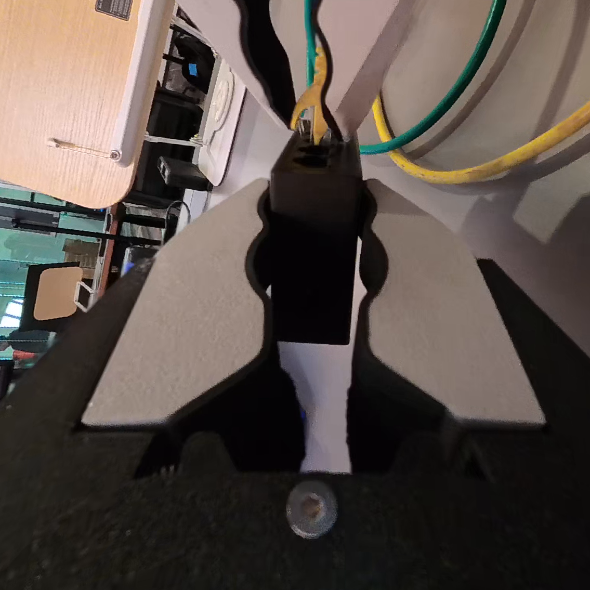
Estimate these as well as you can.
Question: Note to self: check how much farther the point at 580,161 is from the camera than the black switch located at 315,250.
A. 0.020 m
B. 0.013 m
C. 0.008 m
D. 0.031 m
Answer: D. 0.031 m

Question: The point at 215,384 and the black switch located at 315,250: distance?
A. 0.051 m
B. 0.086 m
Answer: A. 0.051 m

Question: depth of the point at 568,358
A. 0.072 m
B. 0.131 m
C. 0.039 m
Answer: A. 0.072 m

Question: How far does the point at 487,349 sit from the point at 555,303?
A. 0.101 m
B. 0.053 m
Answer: A. 0.101 m

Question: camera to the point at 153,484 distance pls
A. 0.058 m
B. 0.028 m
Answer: A. 0.058 m

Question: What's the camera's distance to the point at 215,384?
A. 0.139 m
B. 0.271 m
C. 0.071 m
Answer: C. 0.071 m

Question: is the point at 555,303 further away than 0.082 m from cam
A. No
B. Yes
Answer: B. Yes

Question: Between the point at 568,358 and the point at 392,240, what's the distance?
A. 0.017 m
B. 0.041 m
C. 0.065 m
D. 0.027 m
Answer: B. 0.041 m

